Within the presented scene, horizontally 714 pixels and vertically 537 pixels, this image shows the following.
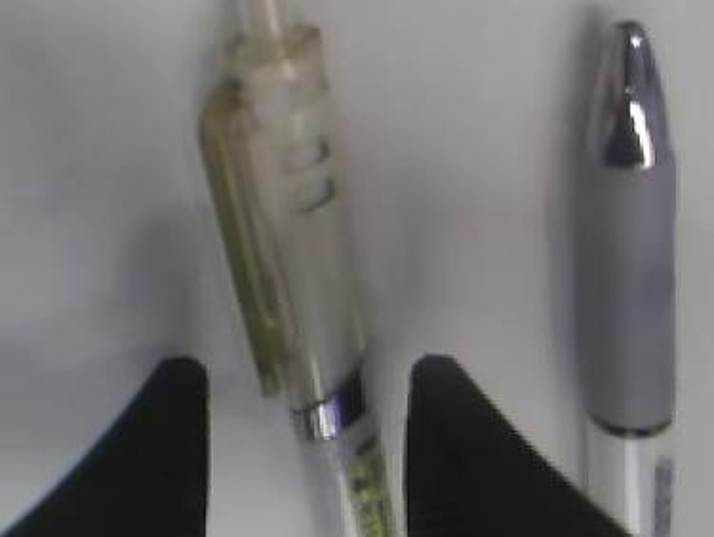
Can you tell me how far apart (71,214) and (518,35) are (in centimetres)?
5.6

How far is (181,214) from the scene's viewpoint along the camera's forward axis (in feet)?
0.36

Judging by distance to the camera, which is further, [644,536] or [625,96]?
[644,536]

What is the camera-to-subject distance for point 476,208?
0.388ft

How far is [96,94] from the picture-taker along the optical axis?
10.2 centimetres

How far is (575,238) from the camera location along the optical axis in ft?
0.40

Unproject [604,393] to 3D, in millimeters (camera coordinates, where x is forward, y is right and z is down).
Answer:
(129, 32, 16)

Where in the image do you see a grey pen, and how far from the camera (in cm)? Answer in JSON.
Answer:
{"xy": [629, 248], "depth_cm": 11.6}

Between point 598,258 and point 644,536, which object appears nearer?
point 598,258

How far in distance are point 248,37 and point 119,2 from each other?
14mm

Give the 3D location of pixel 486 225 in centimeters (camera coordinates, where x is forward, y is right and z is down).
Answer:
(12.0, 1.6, -0.5)

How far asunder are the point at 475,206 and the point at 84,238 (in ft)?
0.16

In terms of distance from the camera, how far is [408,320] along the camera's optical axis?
0.12m

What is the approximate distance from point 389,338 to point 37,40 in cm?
5.8

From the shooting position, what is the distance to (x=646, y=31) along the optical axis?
4.40 inches

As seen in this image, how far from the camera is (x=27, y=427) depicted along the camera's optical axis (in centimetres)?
12.2

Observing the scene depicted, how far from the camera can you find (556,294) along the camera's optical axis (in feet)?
0.42
